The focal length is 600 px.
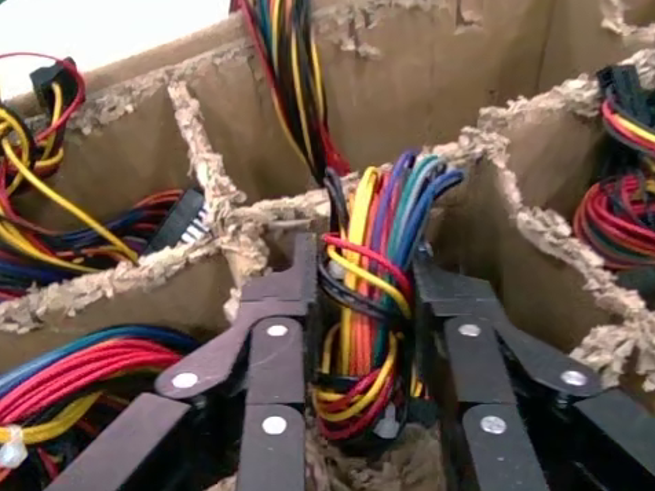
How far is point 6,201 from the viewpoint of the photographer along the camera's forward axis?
180 millimetres

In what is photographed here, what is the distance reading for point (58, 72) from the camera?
203mm

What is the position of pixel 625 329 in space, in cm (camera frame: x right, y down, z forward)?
(7.1, 2.0, 14.4)

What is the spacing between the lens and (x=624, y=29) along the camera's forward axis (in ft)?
0.766

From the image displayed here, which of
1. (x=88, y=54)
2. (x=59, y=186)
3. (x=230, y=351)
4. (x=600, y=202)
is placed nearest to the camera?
(x=230, y=351)

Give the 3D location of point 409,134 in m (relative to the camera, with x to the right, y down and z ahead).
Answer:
(0.039, -0.053, 0.286)

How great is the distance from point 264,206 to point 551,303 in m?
0.089

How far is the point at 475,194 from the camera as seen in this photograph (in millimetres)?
196

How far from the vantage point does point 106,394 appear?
0.532 feet

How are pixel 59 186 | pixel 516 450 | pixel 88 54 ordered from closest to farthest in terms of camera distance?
pixel 516 450 < pixel 59 186 < pixel 88 54

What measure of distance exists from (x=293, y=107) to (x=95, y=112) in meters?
0.076

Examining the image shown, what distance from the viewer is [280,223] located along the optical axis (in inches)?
7.29

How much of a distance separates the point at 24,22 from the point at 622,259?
82.4 cm

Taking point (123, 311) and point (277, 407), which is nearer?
point (277, 407)

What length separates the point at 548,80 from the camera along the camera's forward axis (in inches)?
11.22

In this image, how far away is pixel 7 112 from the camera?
18.6 centimetres

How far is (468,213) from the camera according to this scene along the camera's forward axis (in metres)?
0.202

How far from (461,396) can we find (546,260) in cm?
8.3

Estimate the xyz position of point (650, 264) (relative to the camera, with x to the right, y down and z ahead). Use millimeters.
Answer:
(103, 6, 191)

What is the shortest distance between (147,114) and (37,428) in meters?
0.133

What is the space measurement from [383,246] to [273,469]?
0.080 m

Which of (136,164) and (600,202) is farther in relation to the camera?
(136,164)

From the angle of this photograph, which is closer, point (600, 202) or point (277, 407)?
point (277, 407)
